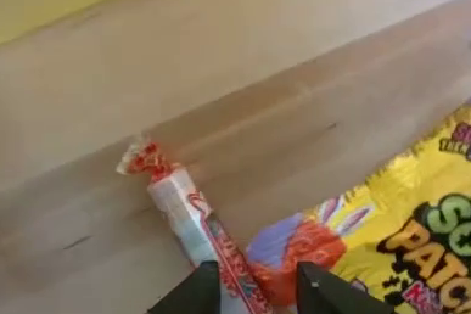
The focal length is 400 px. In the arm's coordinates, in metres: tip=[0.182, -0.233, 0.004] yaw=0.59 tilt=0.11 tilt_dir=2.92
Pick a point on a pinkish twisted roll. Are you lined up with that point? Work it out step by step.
Pinkish twisted roll: pixel (217, 257)
Going straight down, the gripper lands at: (259, 278)
Offset right in the picture ≈ -0.012 m
Offset up in the picture ≈ 0.006 m
Picture right, in the arm's axes = (cos(yaw), sin(yaw)) = (cos(0.59), sin(0.59)) = (0.831, 0.556)
Picture up, in the arm's axes = (-sin(yaw), cos(yaw)) = (-0.556, 0.831)
Move = offset right × picture right + offset up × picture up = -0.012 × (0.831, 0.556) + 0.006 × (-0.556, 0.831) = (-0.013, -0.002) m
New position = tip + move = (0.182, -0.233) + (-0.013, -0.002) = (0.169, -0.235) m
Distance to move = √((-0.013)² + (-0.002)²) = 0.013 m
Lined up (within 0.02 m)? 0.013 < 0.02, so yes
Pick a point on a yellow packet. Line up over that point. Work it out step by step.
Yellow packet: pixel (444, 251)
Going straight down, the gripper lands at: (259, 278)
Offset right in the picture ≈ 0.050 m
Offset up in the picture ≈ 0.008 m
Picture right, in the arm's axes = (cos(yaw), sin(yaw)) = (cos(0.59), sin(0.59)) = (0.831, 0.556)
Picture up, in the arm's axes = (-sin(yaw), cos(yaw)) = (-0.556, 0.831)
Move = offset right × picture right + offset up × picture up = 0.050 × (0.831, 0.556) + 0.008 × (-0.556, 0.831) = (0.037, 0.034) m
New position = tip + move = (0.182, -0.233) + (0.037, 0.034) = (0.219, -0.199) m
Distance to move = √(0.037² + 0.034²) = 0.050 m
Lined up already (within 0.02 m)? 0.050 ≥ 0.02, so no
